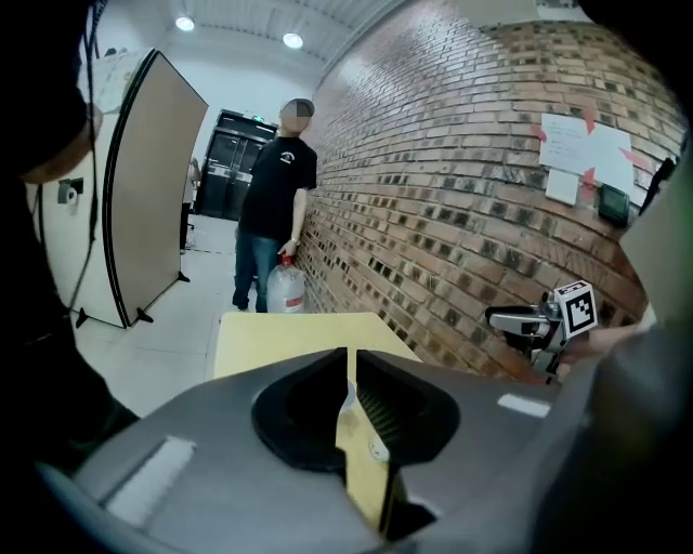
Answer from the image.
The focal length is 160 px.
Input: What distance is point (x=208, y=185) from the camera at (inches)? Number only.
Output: 130.6
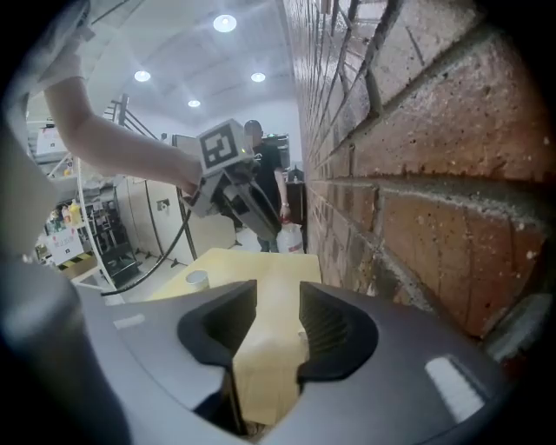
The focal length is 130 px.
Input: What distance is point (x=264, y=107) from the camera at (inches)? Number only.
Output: 174.4
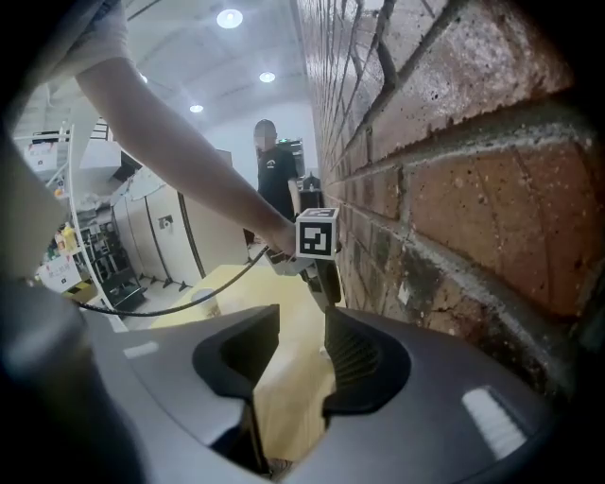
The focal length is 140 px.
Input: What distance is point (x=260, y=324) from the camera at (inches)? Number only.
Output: 3.2
